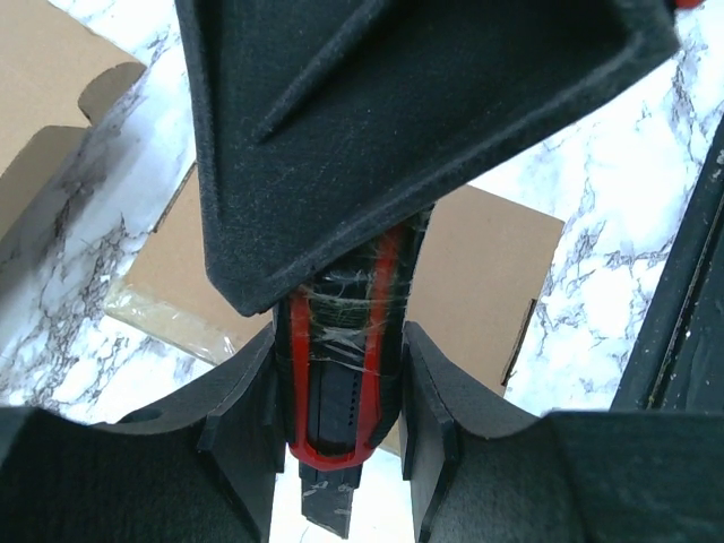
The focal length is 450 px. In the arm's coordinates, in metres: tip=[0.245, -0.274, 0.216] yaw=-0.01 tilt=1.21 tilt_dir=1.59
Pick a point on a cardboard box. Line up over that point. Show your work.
Cardboard box: at (63, 76)
Where the gripper would land: (345, 333)
Error right in the image ≈ -0.217 m
Error up in the image ≈ 0.209 m
Image right, in the arm's axes = (cos(yaw), sin(yaw)) = (cos(-0.01), sin(-0.01)) = (1.000, -0.010)
Image up, in the arm's axes = (-sin(yaw), cos(yaw)) = (0.010, 1.000)
Move = error right × image right + error up × image up = -0.217 × (1.000, -0.010) + 0.209 × (0.010, 1.000) = (-0.215, 0.211) m
New position = tip + move = (0.245, -0.274) + (-0.215, 0.211) = (0.030, -0.063) m
Length of the move = √((-0.215)² + 0.211²) = 0.301 m
Already lined up (within 0.02 m)? 0.301 ≥ 0.02, so no
